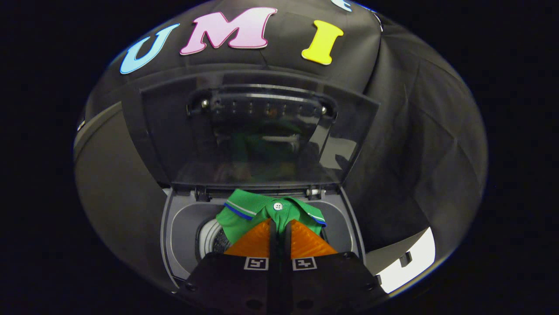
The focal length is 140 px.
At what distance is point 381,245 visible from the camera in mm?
537

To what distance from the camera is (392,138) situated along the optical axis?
508 mm

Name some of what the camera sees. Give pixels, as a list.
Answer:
- metal drum [212, 241]
- grey top-loading washing machine [174, 228]
- green polo shirt [251, 210]

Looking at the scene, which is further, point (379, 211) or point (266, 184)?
point (379, 211)

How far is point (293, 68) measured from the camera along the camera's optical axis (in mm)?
470

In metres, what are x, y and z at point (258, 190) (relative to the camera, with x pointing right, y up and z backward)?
(-0.049, -0.062, -0.283)

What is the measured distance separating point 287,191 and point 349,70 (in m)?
0.687

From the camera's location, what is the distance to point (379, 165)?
1.942ft

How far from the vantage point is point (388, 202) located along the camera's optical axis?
553 mm

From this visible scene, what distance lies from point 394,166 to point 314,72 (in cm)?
60.7

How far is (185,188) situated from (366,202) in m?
0.819

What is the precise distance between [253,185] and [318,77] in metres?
0.582

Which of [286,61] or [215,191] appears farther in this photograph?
[286,61]

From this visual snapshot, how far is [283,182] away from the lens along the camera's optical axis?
0.938ft

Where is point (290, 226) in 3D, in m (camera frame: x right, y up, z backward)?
(0.007, -0.069, -0.125)

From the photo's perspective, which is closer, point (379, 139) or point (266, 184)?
point (266, 184)

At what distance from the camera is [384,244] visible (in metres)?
0.520

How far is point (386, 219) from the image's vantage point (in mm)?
547
